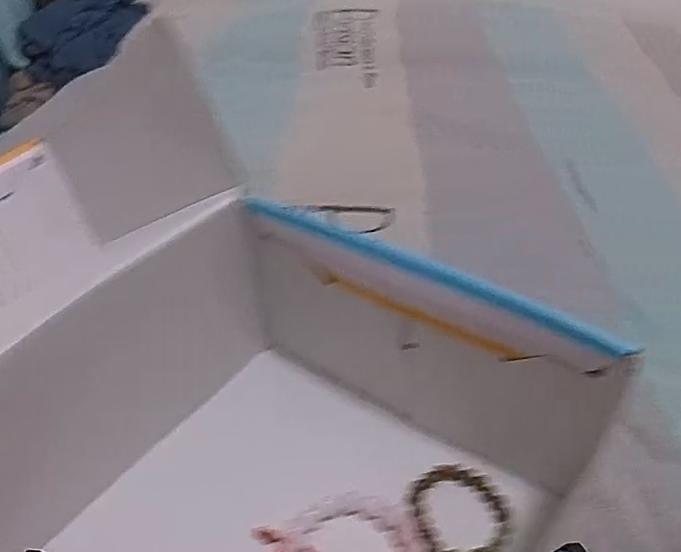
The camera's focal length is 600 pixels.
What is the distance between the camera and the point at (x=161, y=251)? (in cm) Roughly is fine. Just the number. 30
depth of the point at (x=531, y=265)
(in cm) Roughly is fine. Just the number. 48
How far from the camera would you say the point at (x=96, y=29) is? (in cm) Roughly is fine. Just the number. 93
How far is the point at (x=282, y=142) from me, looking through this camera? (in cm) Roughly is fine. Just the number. 67
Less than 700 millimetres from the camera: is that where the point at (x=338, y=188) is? yep
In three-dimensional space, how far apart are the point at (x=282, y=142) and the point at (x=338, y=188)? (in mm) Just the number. 124
